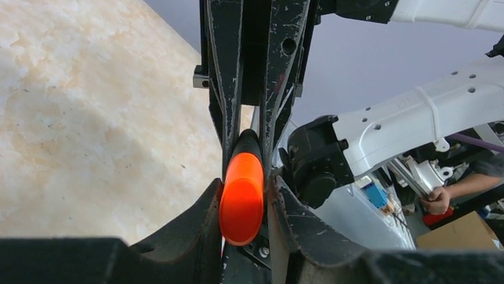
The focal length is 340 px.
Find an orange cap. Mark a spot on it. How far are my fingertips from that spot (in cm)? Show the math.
Where the fingertips would meet: pixel (247, 183), depth ≈ 14.9 cm
Orange cap: pixel (241, 205), depth ≈ 11.5 cm
Ahead = object depth − fingertip depth = 11.5 − 14.9 = -3.4 cm
Right of the fingertips ≈ -0.2 cm
Down from the fingertips ≈ 0.3 cm
Straight-line distance = √(ahead² + right² + down²) = √((-3.4)² + (-0.2)² + 0.3²) = 3.4 cm
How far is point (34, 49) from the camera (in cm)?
35.3
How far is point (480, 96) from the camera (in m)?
0.350
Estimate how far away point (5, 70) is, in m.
0.314
